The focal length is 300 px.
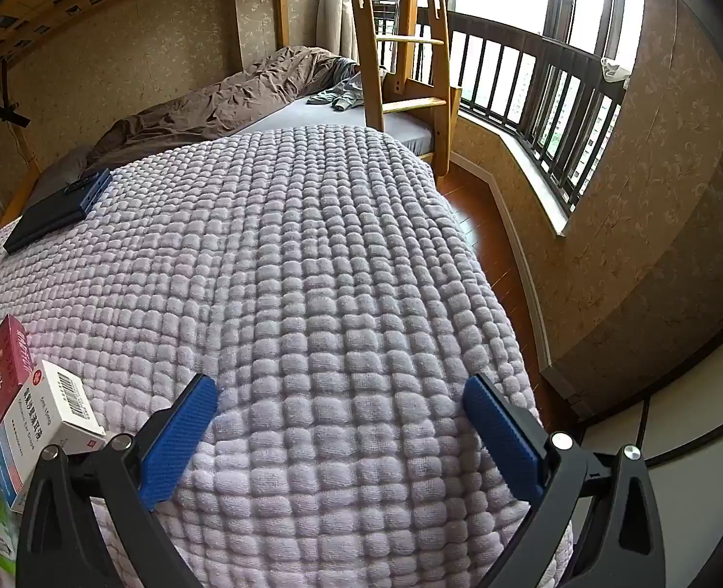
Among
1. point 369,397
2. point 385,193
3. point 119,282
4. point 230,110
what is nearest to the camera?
point 369,397

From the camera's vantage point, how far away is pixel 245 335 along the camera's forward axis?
0.119m

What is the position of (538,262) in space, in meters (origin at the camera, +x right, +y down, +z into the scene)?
(0.768, -0.139, 1.149)

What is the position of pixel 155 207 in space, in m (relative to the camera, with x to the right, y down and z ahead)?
(-0.143, -0.062, 0.170)

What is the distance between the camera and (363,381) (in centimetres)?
11.1

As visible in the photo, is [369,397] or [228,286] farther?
[228,286]

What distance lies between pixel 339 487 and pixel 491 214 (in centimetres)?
171.6

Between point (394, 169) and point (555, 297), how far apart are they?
106.3cm

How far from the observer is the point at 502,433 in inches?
3.10

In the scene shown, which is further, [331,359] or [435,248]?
[435,248]

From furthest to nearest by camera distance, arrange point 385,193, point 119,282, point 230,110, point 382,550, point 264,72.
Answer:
point 264,72, point 230,110, point 385,193, point 119,282, point 382,550

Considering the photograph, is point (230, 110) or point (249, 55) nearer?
point (230, 110)

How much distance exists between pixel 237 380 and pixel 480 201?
70.07 inches

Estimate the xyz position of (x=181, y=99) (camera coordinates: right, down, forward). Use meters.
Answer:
(-1.086, -1.212, 1.325)

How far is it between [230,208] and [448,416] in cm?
16.4

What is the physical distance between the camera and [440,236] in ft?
0.527

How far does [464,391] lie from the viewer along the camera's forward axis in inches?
4.20

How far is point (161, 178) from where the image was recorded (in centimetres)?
19.4

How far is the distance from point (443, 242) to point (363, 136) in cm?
14.3

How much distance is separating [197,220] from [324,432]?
0.142 m

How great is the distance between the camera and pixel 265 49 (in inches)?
64.92

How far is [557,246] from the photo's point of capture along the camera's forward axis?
100.4 centimetres

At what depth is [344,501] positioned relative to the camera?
3.31 inches
